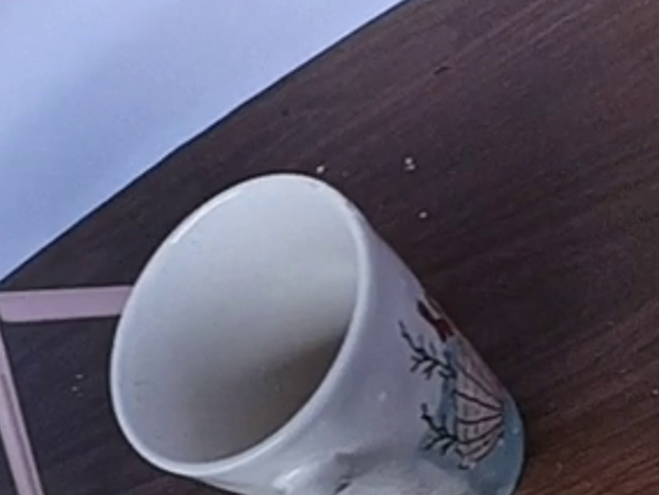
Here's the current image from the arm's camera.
* **the spot at (345, 459) z distance from camera:** 200mm
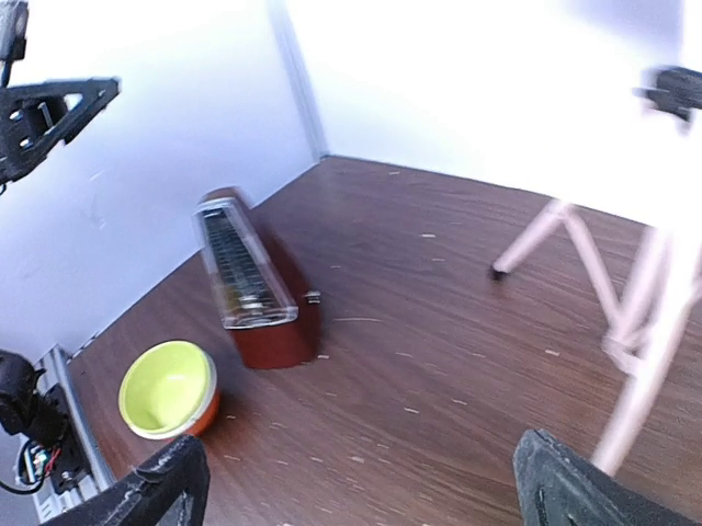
* **the spot at (373, 386) z distance from camera:** 369mm
